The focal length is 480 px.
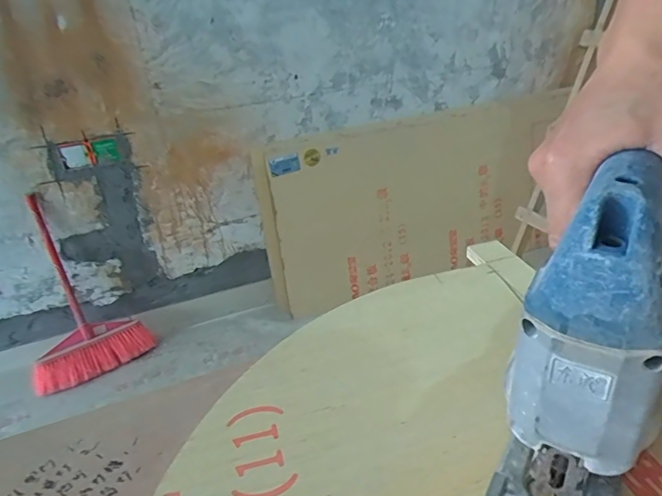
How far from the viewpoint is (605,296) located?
0.208 meters

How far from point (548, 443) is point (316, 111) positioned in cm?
146.9

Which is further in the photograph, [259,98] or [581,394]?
[259,98]

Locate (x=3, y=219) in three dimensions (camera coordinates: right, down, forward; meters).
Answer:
(-0.893, -0.079, 1.321)

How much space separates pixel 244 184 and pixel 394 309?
1.201 meters

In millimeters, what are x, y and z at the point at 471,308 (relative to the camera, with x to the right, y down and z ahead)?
(137, 59, 474)

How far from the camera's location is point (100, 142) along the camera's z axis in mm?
1333

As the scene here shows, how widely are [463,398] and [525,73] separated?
178.6cm

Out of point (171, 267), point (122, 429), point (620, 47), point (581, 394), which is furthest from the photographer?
point (171, 267)

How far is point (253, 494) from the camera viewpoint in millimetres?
317

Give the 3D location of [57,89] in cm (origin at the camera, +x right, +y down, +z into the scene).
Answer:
(-67.9, -39.5, 120.3)

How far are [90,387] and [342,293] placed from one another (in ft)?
2.815

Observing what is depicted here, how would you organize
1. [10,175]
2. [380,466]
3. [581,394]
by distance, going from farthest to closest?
[10,175], [380,466], [581,394]

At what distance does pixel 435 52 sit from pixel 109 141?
1120mm

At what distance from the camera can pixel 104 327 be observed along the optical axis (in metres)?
1.500

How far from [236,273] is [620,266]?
1588 millimetres

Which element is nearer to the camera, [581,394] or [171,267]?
[581,394]

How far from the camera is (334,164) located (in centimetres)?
161.8

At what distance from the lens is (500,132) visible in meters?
1.871

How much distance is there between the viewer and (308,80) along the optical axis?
5.176 ft

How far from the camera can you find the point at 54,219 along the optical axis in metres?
1.378

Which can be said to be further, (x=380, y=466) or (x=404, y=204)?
(x=404, y=204)

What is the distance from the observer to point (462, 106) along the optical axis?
1.808 metres
